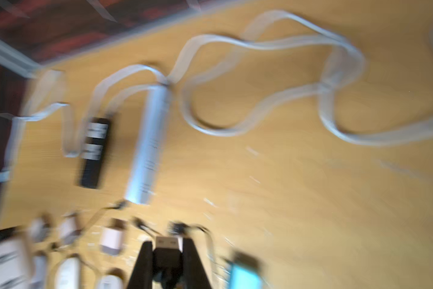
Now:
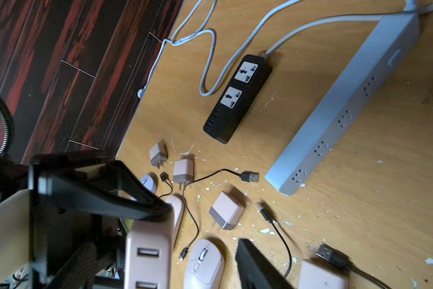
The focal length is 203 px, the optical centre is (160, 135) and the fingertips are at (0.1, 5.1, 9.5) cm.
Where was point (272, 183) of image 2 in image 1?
[134, 201]
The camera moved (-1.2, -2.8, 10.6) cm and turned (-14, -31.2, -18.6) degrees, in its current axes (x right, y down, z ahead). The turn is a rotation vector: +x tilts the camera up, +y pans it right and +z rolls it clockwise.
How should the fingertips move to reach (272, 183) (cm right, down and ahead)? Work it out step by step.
In image 1: (134, 201)
Lens distortion: small
Corrected for the turn = (134, 201) rotated by (14, 31.2, 18.6) degrees = (234, 158)
Disparity in x = 234 − 272 = -38 px
Pixels from centre = 234 − 160 = 74 px
Depth = (focal length × move right − pixels from centre × move ahead) / disparity = (203 × (-1.2) − 74 × 10.6) / (-38) = (-243.6 − 784.4) / (-38) = -1028 / (-38) = 27.1 cm
Right of the camera ≈ 14.9 cm
Down from the camera ≈ 6.0 cm
From the fingertips = (right, down, depth) − fingertips = (14.9, 6.0, 27.1) − (0.1, 5.1, 9.5) = (14.8, 0.9, 17.6) cm
Between the fingers? no
